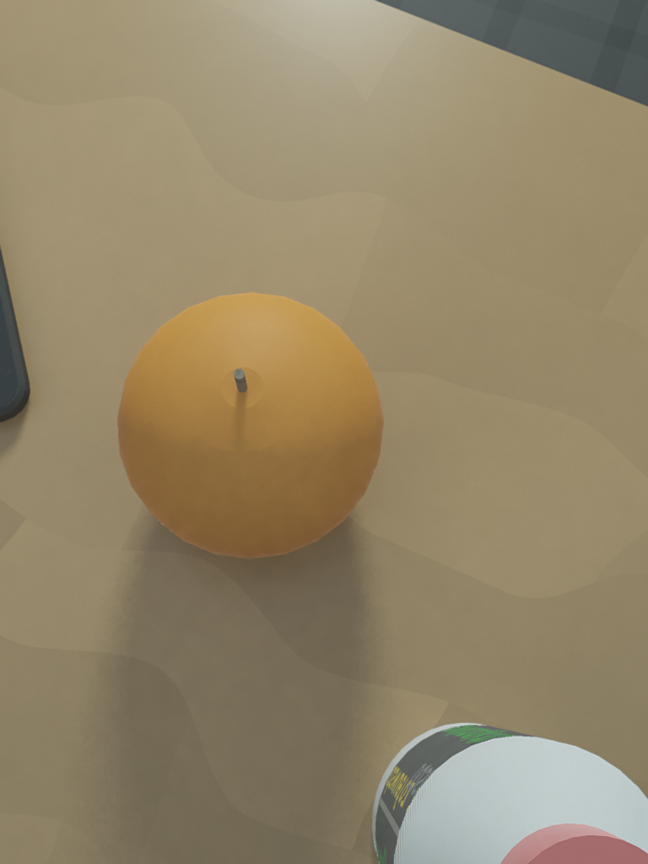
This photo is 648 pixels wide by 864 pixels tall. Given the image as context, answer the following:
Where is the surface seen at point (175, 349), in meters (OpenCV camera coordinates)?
(-0.037, -0.021, 0.230)

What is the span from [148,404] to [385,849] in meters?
0.118

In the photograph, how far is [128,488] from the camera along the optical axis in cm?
28.3

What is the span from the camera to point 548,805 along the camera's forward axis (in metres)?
0.163

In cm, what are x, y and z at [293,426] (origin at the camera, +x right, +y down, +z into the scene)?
(-0.7, -0.1, 22.2)

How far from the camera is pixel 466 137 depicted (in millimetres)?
317

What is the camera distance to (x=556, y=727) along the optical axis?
0.265m

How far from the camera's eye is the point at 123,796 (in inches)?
10.22

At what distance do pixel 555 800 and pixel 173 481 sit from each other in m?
0.113

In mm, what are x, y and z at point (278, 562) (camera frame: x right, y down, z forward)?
(-14, 39, 278)

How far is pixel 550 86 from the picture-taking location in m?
0.323

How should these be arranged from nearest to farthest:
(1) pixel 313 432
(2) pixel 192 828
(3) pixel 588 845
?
(3) pixel 588 845 → (1) pixel 313 432 → (2) pixel 192 828

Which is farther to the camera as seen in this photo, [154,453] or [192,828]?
[192,828]

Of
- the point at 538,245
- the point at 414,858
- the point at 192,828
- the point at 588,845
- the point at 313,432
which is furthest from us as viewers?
the point at 538,245

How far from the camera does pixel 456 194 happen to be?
0.311 metres

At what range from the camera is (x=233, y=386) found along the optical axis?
0.222 metres

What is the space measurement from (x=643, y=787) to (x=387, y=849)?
0.317ft

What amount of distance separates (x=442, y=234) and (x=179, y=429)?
0.428 ft

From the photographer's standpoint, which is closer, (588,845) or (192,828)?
(588,845)

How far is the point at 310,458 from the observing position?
0.734 ft

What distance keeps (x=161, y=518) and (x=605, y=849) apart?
0.448 ft

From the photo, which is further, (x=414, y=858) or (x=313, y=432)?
(x=313, y=432)

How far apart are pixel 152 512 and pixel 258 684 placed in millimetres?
64
